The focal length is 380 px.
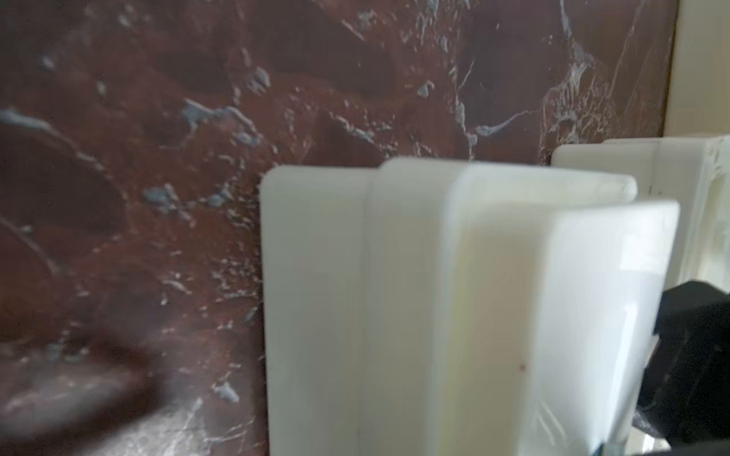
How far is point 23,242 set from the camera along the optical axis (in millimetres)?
88

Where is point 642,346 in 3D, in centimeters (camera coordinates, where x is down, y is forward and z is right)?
(3.2, 10.0, 8.0)

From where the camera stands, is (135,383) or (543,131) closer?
(135,383)

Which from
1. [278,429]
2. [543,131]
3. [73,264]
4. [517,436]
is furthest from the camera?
[543,131]

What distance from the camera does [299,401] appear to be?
110mm

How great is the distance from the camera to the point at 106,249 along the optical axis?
3.82 inches

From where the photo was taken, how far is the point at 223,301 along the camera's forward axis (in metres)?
0.12

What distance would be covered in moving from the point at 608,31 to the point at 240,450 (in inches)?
12.12

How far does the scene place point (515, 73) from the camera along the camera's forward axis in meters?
0.19

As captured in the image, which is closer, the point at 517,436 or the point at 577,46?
the point at 517,436

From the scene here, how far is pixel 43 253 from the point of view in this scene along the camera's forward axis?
90 mm

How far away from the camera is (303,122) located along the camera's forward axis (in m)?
0.12

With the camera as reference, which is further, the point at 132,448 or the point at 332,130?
the point at 332,130

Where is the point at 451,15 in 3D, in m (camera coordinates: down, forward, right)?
(-0.079, 0.160, 0.036)

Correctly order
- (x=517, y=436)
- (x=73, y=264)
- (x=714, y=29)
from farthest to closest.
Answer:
(x=714, y=29), (x=73, y=264), (x=517, y=436)

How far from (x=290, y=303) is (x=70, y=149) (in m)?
0.06

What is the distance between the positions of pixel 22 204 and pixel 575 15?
26.1 centimetres

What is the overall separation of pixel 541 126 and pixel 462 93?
0.08 metres

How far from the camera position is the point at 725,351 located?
0.446 ft

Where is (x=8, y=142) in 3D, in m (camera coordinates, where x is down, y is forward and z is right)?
(-0.015, 0.085, -0.070)

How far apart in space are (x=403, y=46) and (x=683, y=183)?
0.478 feet

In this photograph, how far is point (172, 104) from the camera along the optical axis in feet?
0.34

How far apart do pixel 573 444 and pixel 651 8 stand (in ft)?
1.15
